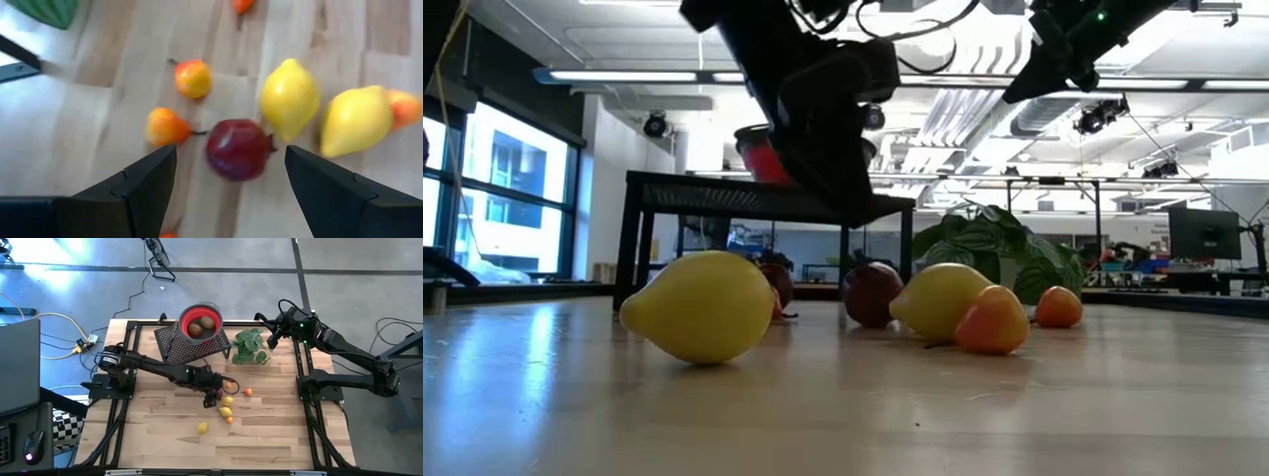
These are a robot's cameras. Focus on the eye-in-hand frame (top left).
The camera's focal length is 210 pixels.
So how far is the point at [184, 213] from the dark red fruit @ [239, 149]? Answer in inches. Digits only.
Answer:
3.2
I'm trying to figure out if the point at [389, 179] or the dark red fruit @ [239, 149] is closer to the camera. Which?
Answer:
dark red fruit @ [239, 149]
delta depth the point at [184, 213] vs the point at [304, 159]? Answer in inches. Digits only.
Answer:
3.5
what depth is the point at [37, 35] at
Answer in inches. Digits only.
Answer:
8.4
